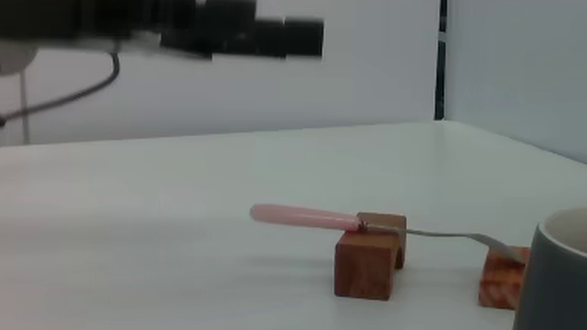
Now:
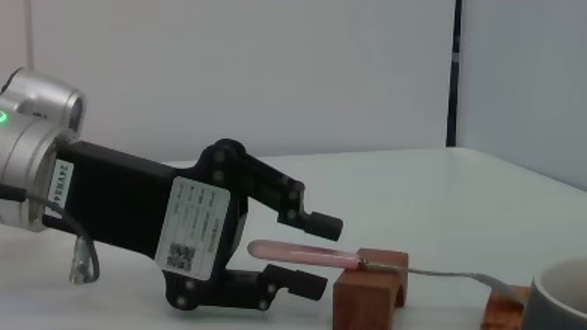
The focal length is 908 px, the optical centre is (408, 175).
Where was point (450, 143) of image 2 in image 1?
[438, 117]
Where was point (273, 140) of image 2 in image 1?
[263, 116]
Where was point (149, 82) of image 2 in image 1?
[139, 58]
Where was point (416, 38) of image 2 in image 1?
[404, 12]
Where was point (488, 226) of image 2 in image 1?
[480, 194]
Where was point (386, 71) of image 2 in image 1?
[374, 46]
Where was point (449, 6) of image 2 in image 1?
out of view
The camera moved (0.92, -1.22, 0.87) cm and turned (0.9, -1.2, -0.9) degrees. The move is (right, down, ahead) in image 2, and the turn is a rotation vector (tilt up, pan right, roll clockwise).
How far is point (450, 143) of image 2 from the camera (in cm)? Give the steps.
In image 1: (438, 117)
Lens distortion: small
Corrected for the turn = (438, 117) rotated by (-0.9, 1.2, 0.9) degrees = (458, 132)
Parallax in y = 132 - 143 = -11 px
Pixels from centre = 132 - 175 = -43 px
Depth = (focal length * move down - pixels from centre * move ahead) / parallax = (908 * (-1.22) - (-43) * 0.87) / (-11) = (-1107.76 - (-37.41)) / (-11) = -1070.35 / (-11) = 97.3 cm
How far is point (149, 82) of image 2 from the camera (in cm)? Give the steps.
In image 1: (139, 58)
Lens distortion: small
Corrected for the turn = (139, 58) rotated by (-0.9, 1.2, 0.9) degrees = (162, 69)
Parallax in x = 162 - 149 = 13 px
Pixels from centre = 162 - 408 = -246 px
Depth = (focal length * move right - pixels from centre * move ahead) / parallax = (908 * 0.92 - (-246) * 0.87) / 13 = (835.36 - (-214.02)) / 13 = 1049.38 / 13 = 80.7 cm
